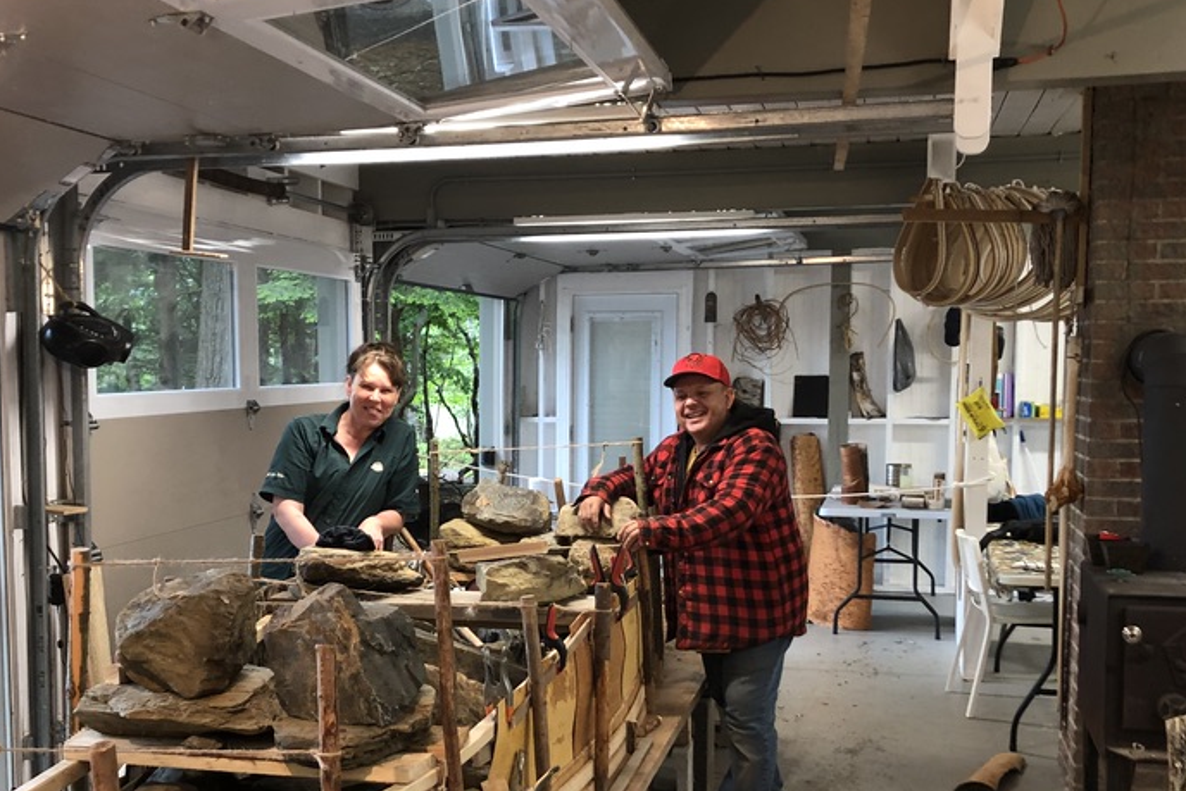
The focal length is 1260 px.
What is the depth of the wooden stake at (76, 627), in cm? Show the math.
Edge pixels: (78, 549), (75, 706)
Actual span ≈ 35.9 cm
Span in pixels = sqrt((78 - 75)^2 + (706 - 549)^2) = 157 px
Distance from the camera = focal length * actual span / span in pixels = 1260 * 35.9 / 157 = 288.1 cm
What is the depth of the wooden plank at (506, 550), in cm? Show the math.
Edge pixels: (455, 557), (550, 542)
Actual span ≈ 30.5 cm
Span in pixels = sqrt((550 - 455)^2 + (557 - 542)^2) = 96 px
Distance from the camera = focal length * actual span / span in pixels = 1260 * 30.5 / 96 = 400.3 cm
